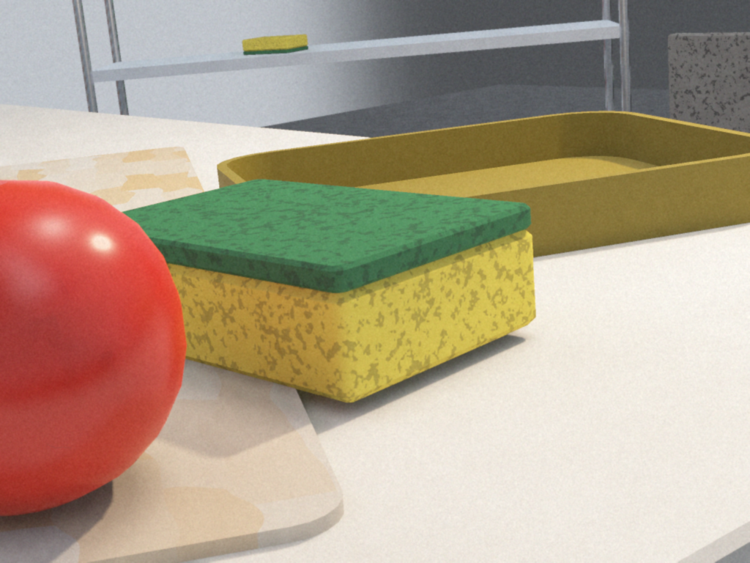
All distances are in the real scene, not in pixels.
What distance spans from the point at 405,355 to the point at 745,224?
178 millimetres

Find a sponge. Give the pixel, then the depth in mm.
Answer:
(341, 280), 248 mm

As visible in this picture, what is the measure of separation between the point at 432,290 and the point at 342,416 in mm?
35

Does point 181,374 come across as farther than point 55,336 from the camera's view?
Yes

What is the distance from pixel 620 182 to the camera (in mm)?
379

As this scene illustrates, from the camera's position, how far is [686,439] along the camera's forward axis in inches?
9.03

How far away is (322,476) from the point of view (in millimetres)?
220

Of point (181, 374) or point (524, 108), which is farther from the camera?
point (524, 108)

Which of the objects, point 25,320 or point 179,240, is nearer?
point 25,320

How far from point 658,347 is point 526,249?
0.039 metres

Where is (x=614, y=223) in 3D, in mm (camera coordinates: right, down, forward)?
(77, -18, 381)

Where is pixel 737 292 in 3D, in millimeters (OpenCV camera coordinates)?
(98, 3, 320)

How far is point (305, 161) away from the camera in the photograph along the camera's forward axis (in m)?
0.499

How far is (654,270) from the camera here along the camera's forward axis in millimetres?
349

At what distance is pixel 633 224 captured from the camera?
38.4cm

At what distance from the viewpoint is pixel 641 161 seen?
50.7 cm

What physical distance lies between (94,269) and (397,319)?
0.082m

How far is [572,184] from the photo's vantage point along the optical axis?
0.374 metres
